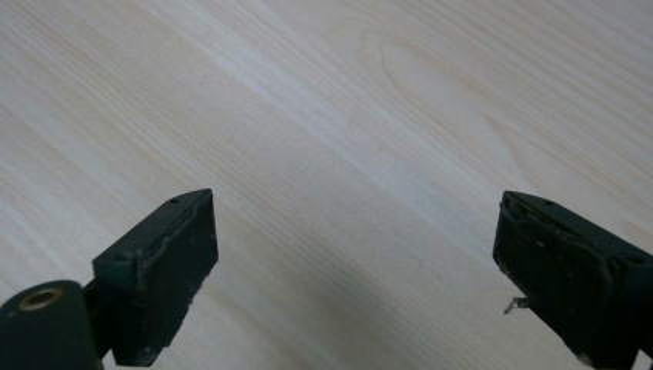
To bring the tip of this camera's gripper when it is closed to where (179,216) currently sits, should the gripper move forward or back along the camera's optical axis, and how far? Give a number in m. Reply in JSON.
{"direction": "back", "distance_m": 0.035}

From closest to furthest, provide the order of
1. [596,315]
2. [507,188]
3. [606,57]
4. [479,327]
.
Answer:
[596,315], [479,327], [507,188], [606,57]

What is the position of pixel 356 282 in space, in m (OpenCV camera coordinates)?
(0.013, 0.043, 0.147)

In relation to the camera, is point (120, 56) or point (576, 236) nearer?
point (576, 236)

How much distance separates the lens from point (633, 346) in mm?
60

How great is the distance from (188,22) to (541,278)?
0.633ft

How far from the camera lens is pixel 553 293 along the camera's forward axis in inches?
2.78

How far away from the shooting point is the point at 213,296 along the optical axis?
0.139 meters

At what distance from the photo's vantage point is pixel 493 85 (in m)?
0.186

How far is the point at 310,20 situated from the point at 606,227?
7.40 inches

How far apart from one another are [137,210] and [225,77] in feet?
0.252

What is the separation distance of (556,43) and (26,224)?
290 mm

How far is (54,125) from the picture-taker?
154mm

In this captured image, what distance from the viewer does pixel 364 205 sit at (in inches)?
6.20

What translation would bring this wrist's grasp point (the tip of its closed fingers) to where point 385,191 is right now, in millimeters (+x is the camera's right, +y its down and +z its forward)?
(20, -3, 48)

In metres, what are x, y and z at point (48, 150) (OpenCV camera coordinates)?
(-0.126, -0.016, 0.151)

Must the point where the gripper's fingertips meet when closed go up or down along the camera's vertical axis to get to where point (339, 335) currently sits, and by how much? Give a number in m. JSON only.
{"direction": "down", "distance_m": 0.056}

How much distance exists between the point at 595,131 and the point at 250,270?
197mm

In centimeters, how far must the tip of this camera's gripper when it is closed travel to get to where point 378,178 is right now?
5.3

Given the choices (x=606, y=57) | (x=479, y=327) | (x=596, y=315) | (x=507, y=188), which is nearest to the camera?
(x=596, y=315)

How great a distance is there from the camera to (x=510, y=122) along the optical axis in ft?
0.589

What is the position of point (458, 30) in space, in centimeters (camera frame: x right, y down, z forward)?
(7.7, -9.0, 19.5)

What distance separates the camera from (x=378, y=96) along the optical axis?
0.578ft

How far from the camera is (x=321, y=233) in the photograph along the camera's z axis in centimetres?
15.2

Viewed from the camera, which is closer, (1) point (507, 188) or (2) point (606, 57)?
(1) point (507, 188)

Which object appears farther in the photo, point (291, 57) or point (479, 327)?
point (291, 57)

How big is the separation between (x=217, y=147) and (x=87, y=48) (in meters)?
0.086
